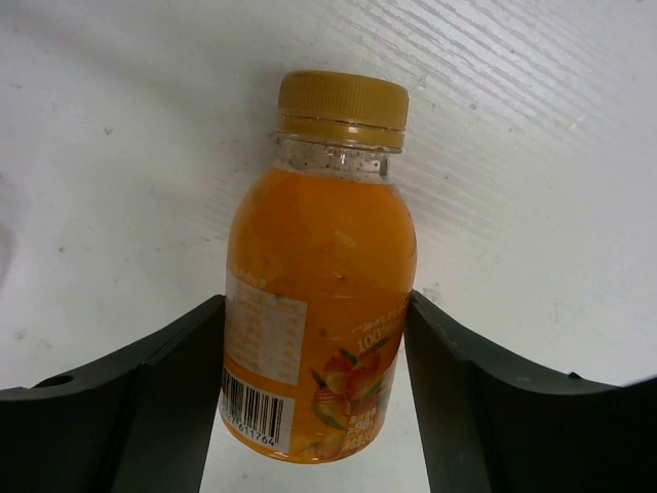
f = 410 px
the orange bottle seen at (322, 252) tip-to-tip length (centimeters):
11.3
